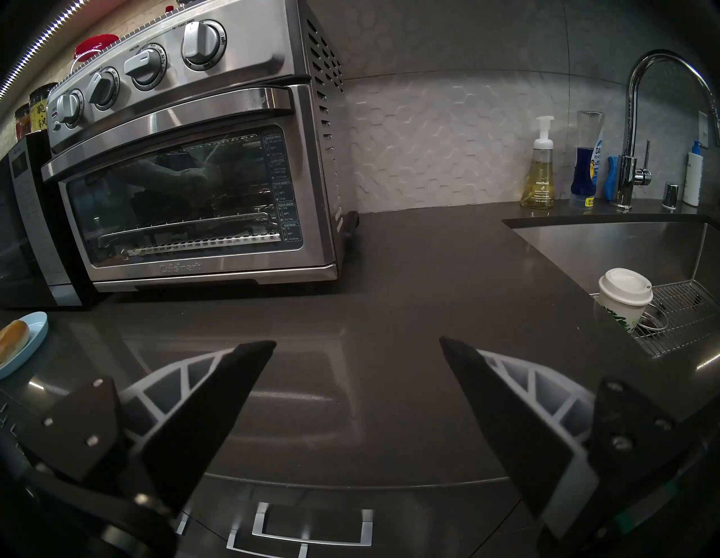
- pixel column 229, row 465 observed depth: 16.8 centimeters
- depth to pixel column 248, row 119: 23.6 centimeters
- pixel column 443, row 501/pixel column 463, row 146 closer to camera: Pixel column 443, row 501
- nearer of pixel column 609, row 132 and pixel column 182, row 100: Pixel column 182, row 100
